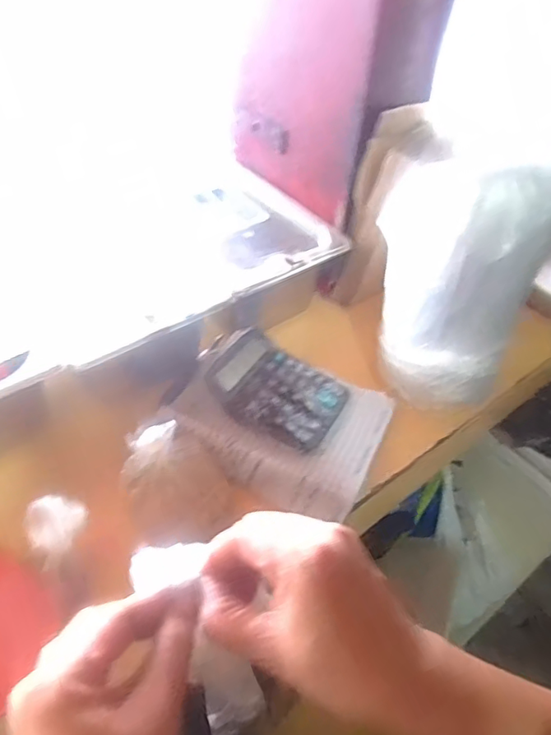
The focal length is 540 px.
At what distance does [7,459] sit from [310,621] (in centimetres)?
37.4

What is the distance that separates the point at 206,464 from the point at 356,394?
18.4cm

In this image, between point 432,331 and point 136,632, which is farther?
point 432,331

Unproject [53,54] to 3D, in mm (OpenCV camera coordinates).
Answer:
(-288, -405, 698)

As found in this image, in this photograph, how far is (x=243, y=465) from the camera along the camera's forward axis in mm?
489

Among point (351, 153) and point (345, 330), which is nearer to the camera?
point (351, 153)

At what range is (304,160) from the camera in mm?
648

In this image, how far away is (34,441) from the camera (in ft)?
1.715

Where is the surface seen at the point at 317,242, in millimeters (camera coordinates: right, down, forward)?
(48, -144, 618)

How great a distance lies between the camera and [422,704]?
0.860 feet

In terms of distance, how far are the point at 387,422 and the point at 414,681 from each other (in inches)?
12.05

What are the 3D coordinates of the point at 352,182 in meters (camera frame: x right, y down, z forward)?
(0.087, -0.209, 0.608)

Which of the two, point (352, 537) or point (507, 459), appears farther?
point (507, 459)

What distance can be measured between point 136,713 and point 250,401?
12.32 inches

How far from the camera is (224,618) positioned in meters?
0.273

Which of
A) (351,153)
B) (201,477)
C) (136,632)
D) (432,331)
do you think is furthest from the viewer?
(351,153)

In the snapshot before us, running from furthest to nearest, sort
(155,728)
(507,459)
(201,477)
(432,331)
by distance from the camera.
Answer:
(507,459)
(432,331)
(201,477)
(155,728)

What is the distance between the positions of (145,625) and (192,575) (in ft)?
0.115

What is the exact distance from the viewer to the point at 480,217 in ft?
1.514

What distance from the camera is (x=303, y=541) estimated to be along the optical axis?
26.9cm

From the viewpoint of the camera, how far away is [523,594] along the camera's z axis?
4.885 ft

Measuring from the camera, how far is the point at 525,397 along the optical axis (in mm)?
771

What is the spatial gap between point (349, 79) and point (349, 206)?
0.428 ft
